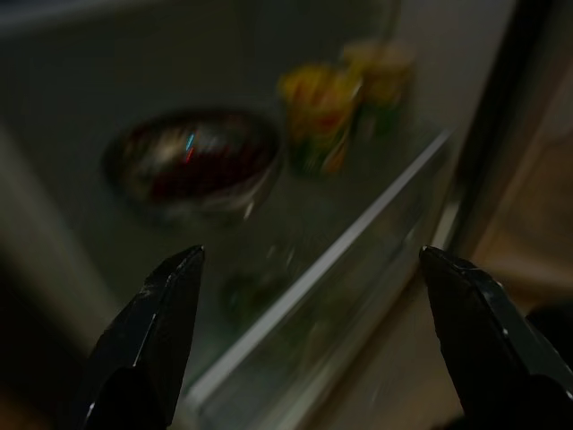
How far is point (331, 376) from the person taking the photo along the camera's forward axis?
50.5cm

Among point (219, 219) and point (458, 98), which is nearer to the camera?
point (219, 219)

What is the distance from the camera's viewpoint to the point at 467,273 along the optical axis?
0.09m

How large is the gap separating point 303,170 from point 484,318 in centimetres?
34.4

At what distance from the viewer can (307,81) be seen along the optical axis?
39.6cm

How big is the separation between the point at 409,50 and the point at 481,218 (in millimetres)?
274

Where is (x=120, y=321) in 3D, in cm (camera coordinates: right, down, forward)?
(-3.4, 2.1, 7.2)

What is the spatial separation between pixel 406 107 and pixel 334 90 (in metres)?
0.16

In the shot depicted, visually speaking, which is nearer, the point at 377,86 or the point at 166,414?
the point at 166,414

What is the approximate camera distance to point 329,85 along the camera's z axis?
1.308 feet

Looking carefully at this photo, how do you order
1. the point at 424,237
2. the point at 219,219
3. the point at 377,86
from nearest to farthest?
the point at 219,219 < the point at 377,86 < the point at 424,237

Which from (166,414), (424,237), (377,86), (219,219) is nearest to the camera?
(166,414)

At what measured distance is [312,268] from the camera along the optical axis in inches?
13.20

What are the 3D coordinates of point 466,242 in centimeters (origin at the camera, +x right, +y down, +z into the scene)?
(29.2, 4.4, 59.7)

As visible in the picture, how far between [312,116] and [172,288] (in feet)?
0.99

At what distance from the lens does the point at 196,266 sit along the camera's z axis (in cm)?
9.9

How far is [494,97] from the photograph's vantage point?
0.45 meters

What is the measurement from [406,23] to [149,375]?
498 mm

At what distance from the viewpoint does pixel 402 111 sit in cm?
51.2

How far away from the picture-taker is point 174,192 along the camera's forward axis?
1.133 ft

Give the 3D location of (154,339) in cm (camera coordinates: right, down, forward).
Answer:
(-2.6, 2.4, 6.9)

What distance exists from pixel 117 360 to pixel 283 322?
0.875 feet
